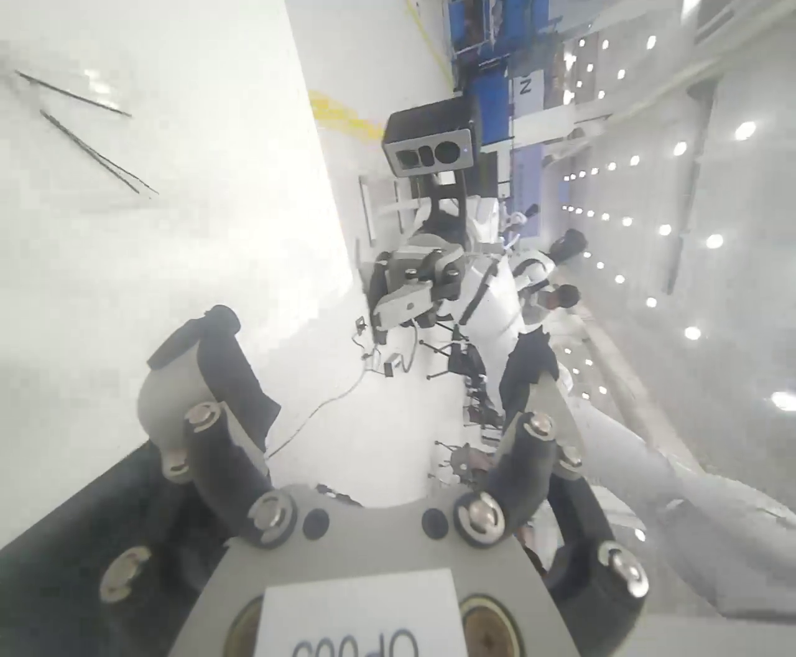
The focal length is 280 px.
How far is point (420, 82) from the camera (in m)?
3.098
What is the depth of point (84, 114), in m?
0.233
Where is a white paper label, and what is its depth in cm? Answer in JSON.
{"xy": [361, 613], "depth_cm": 4.6}
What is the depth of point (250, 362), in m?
0.380
